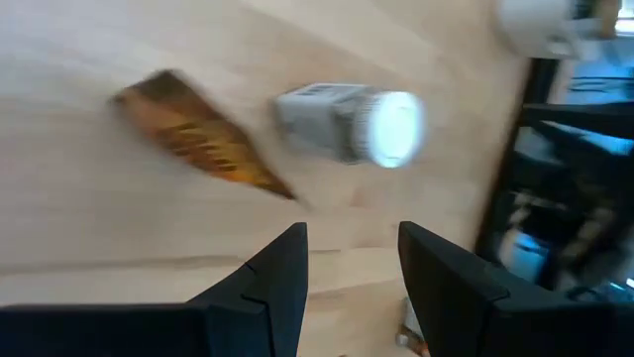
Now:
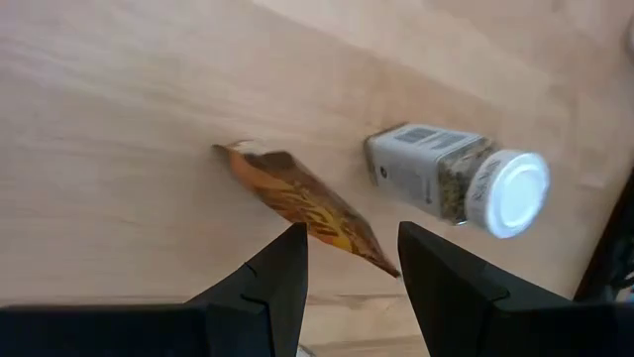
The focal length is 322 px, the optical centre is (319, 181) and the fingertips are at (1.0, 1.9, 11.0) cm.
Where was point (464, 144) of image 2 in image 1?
[352, 91]
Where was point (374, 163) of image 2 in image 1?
[283, 119]
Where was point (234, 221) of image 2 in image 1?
[142, 178]
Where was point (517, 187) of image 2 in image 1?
[395, 122]
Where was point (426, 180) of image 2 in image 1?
[323, 127]
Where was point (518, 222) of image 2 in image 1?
[399, 153]
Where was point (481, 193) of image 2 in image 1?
[363, 127]
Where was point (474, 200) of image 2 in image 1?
[357, 135]
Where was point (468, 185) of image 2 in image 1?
[353, 123]
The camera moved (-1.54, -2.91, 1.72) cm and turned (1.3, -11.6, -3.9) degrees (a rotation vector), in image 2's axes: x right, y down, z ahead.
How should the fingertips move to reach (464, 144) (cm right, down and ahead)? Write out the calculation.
In image 1: (352, 91)
Lens distortion: small
Corrected for the turn = (352, 91) rotated by (-1.3, 11.6, 3.9) degrees = (426, 100)
Parallax in y = 100 - 144 = -44 px
Pixels from centre = 100 - 181 = -81 px
Depth = (focal length · move down - pixels from centre · move ahead) / parallax = (322 · (-2.91) - (-81) · 1.72) / (-44) = (-937.02 - (-139.32)) / (-44) = -797.7 / (-44) = 18.1 cm
Right of the camera = (x - centre x) · depth / focal length = (464 - 319) · 18.1 / 322 = 8.2 cm
Down from the camera = (y - centre y) · depth / focal length = (144 - 181) · 18.1 / 322 = -2.1 cm
From the fingertips = (right, down, depth) - fingertips = (8.2, -2.1, 18.1) - (1.0, 1.9, 11.0) = (7.2, -4.0, 7.1) cm
Between the fingers? no
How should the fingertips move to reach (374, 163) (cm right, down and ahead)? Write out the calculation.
In image 1: (283, 119)
Lens distortion: small
Corrected for the turn = (283, 119) rotated by (-1.3, 11.6, 3.9) degrees = (352, 127)
Parallax in y = 127 - 163 = -36 px
Pixels from centre = 127 - 181 = -54 px
Depth = (focal length · move down - pixels from centre · move ahead) / parallax = (322 · (-2.91) - (-54) · 1.72) / (-36) = (-937.02 - (-92.88)) / (-36) = -844.14 / (-36) = 23.4 cm
Right of the camera = (x - centre x) · depth / focal length = (374 - 319) · 23.4 / 322 = 4.0 cm
Down from the camera = (y - centre y) · depth / focal length = (163 - 181) · 23.4 / 322 = -1.3 cm
From the fingertips = (right, down, depth) - fingertips = (4.0, -1.3, 23.4) - (1.0, 1.9, 11.0) = (3.0, -3.2, 12.4) cm
Between the fingers? no
